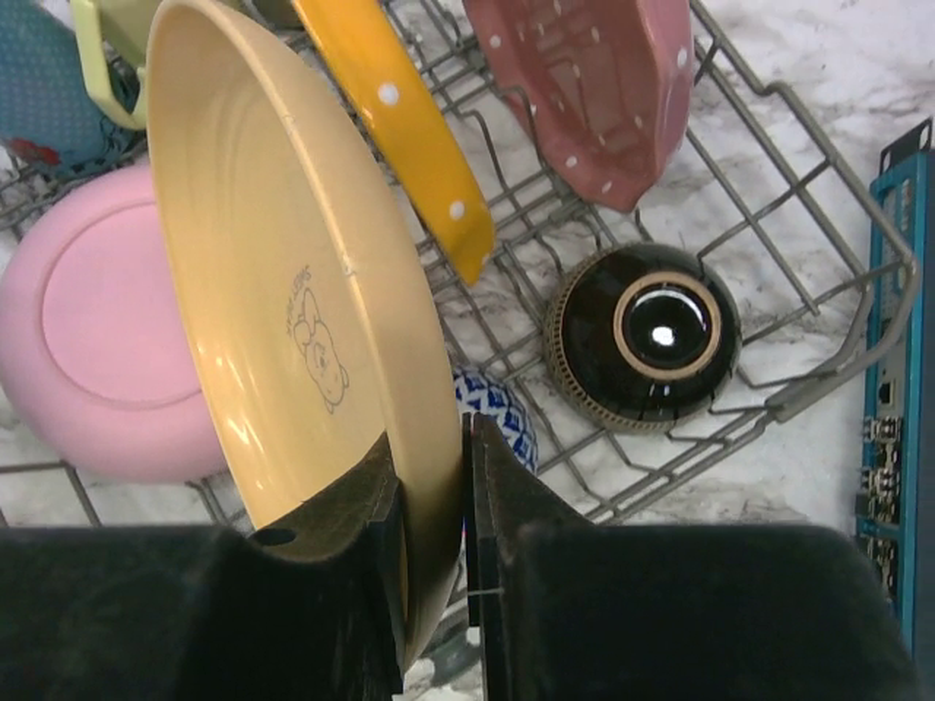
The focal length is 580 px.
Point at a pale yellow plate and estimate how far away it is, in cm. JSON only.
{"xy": [310, 317], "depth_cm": 18.9}
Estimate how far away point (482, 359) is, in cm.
35.8
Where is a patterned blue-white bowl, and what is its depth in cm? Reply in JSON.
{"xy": [478, 393], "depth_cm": 30.8}
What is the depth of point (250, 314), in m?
0.234
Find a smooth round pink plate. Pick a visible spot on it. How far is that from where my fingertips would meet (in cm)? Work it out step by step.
Where the fingertips would meet: pixel (449, 429), depth: about 14.9 cm
Smooth round pink plate: pixel (98, 376), depth: about 30.4 cm
Ahead = object depth - fingertip depth = 30.4 - 14.9 = 15.5 cm
Right of the fingertips: about -19.5 cm
Down from the fingertips: about -0.8 cm
Straight-line distance = sqrt(ahead^2 + right^2 + down^2) = sqrt(15.5^2 + (-19.5)^2 + (-0.8)^2) = 24.9 cm
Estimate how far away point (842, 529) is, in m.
0.336
